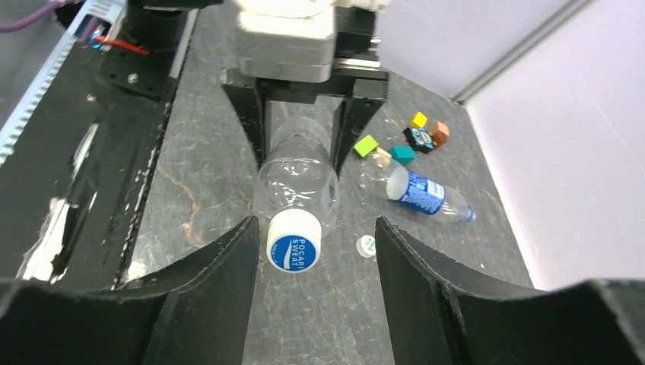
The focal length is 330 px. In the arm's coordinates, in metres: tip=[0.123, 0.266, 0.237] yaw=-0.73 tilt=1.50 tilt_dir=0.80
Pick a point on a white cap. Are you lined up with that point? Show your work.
White cap: at (293, 242)
Going straight down, the gripper lands at: (289, 243)
Error right in the picture ≈ 0.002 m
Error up in the picture ≈ 0.001 m
Picture right, in the arm's axes = (cos(yaw), sin(yaw)) = (cos(-0.73), sin(-0.73)) = (0.745, -0.667)
Picture up, in the arm's axes = (-sin(yaw), cos(yaw)) = (0.667, 0.745)
Move = error right * picture right + error up * picture up = 0.002 * (0.745, -0.667) + 0.001 * (0.667, 0.745) = (0.002, -0.001) m
Target = tip + move = (0.123, 0.266) + (0.002, -0.001) = (0.125, 0.265) m
Distance to move = sqrt(0.002^2 + (-0.001)^2) = 0.002 m
Lined up (within 0.02 m)? 0.002 < 0.02, so yes
